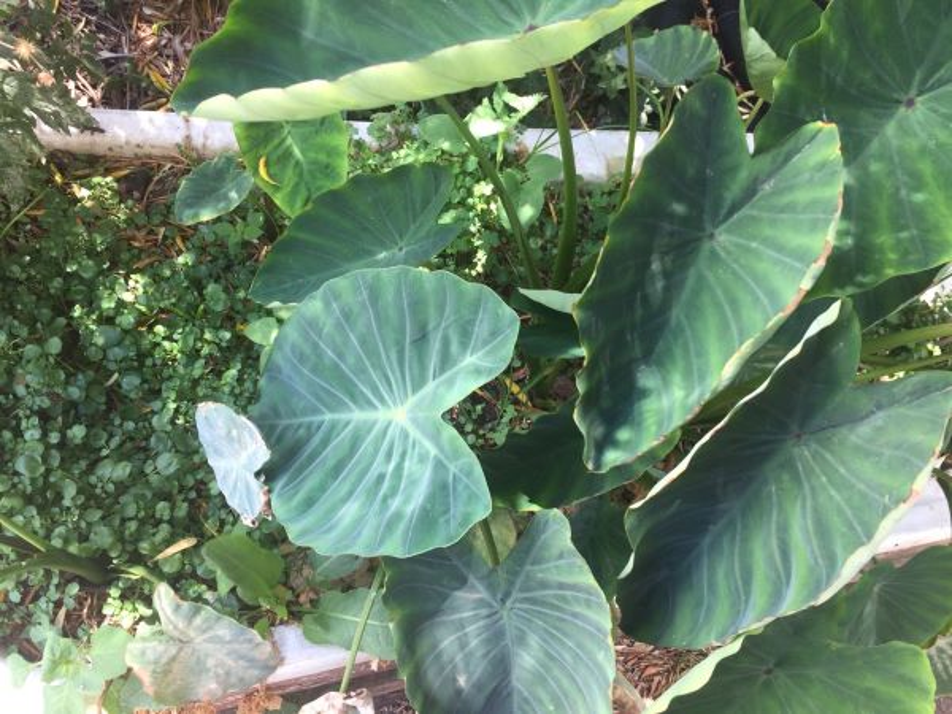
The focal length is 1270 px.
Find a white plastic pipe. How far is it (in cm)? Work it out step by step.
Location: (222, 138)
Edges: (37, 134), (651, 148)
Apparent size = √((651 − 37)² + (148 − 134)²) = 614 px
Real size ≈ 84.8 cm
Distance from the camera = focal length × real size ÷ apparent size = 1270 × 84.8 ÷ 614 = 175.4 cm
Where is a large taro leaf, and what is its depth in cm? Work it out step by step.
Location: (697, 272)
Edges: (592, 465), (808, 126)
Apparent size = √((808 − 592)² + (465 − 126)²) = 402 px
Real size ≈ 39.2 cm
Distance from the camera = focal length × real size ÷ apparent size = 1270 × 39.2 ÷ 402 = 123.8 cm
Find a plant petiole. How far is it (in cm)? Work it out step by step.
Location: (565, 186)
Edges: (551, 67), (567, 281)
Apparent size = √((567 − 551)² + (281 − 67)²) = 215 px
Real size ≈ 26.2 cm
Distance from the camera = focal length × real size ÷ apparent size = 1270 × 26.2 ÷ 215 = 154.8 cm
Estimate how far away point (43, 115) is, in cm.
152.7
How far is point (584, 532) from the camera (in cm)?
149.8
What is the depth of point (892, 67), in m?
1.24
